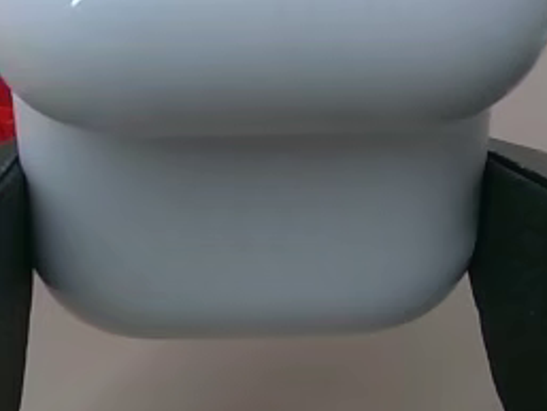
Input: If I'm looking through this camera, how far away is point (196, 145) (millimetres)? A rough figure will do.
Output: 81 mm
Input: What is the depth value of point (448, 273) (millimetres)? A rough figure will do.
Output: 93 mm
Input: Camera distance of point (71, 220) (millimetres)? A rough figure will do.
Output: 85 mm
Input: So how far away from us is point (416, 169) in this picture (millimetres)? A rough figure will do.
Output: 85 mm
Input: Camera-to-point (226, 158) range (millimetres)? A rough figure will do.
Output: 82 mm
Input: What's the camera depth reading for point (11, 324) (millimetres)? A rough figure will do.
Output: 84 mm
